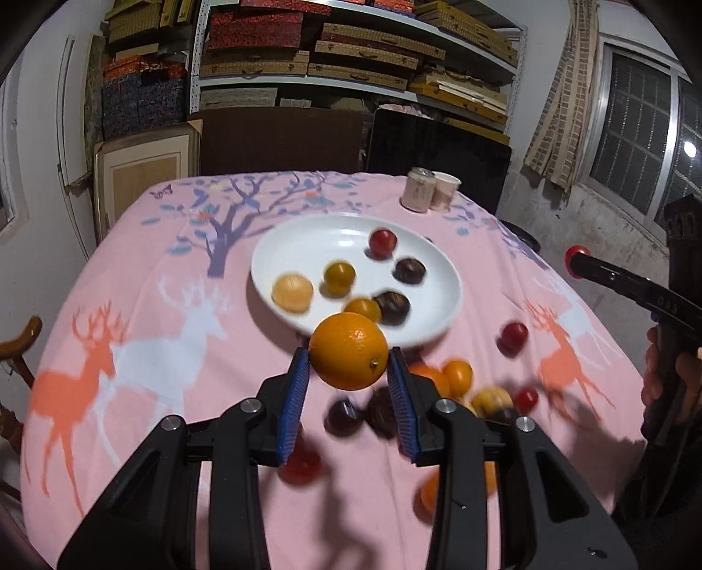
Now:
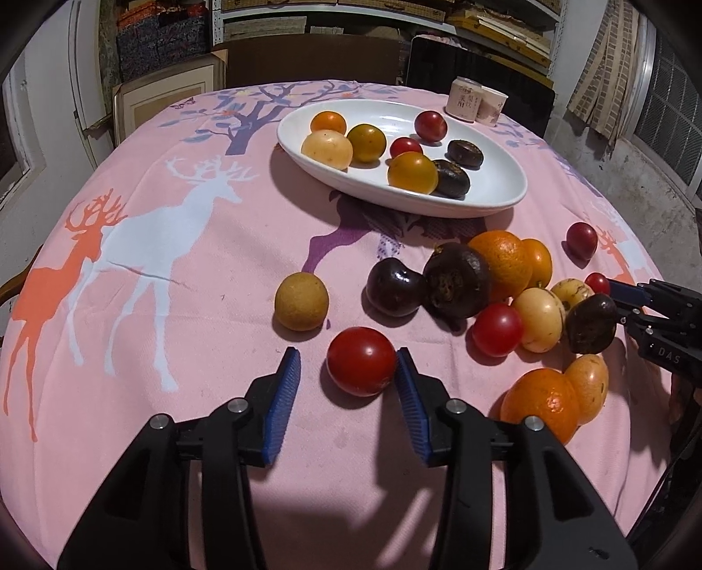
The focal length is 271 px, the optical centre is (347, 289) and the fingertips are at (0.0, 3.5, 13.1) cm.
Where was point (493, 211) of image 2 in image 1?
[427, 341]
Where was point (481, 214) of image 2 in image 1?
[417, 344]
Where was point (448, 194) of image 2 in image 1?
[391, 322]
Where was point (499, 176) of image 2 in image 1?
[439, 292]
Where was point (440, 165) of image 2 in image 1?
[385, 300]
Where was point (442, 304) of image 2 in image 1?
[379, 426]
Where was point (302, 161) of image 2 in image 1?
[272, 307]
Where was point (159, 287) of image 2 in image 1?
[176, 412]
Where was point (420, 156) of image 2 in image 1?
[366, 302]
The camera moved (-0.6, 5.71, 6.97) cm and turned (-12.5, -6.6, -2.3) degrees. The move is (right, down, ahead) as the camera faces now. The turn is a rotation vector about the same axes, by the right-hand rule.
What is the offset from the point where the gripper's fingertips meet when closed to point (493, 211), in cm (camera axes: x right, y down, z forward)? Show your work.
Same point in image 1: (427, 341)
Lens distortion: too large to triangulate
Depth by eye: about 17.6 cm
Right of the camera: about 11.0 cm
Down from the camera: about -5.8 cm
Offset = (right, down, depth) - fingertips = (11.0, -5.8, 17.6) - (0.0, 3.5, 13.1) = (11.0, -9.3, 4.5) cm
If I closed now, would that point be between the fingertips? no
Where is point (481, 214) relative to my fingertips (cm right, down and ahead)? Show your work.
Same point in image 1: (417, 344)
Lens distortion: too large to triangulate
Depth by eye: about 17.7 cm
Right of the camera: about 9.9 cm
Down from the camera: about -5.5 cm
Offset = (right, down, depth) - fingertips = (9.9, -5.5, 17.7) - (0.0, 3.5, 13.1) = (9.9, -9.0, 4.6) cm
If I closed now, would that point be between the fingertips? no
